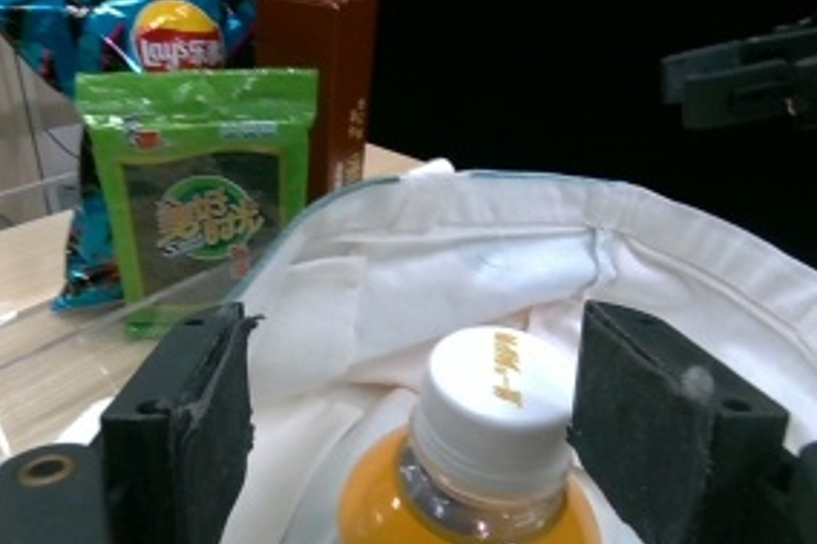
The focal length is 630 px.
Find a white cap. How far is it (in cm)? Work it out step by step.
Pixel: (490, 421)
Endpoints: (489, 499), (496, 326)
Apparent span = √((496 − 489)² + (499 − 326)²) = 173 px
True span ≈ 3.4 cm
Distance = focal length × true span ÷ apparent span = 630 × 3.4 ÷ 173 = 12.4 cm
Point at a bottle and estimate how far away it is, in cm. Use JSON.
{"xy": [470, 525], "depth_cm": 12.3}
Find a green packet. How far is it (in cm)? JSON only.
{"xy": [197, 130], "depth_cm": 31.3}
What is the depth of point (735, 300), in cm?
29.8
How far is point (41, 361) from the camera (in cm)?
25.8
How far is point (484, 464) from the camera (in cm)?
11.7
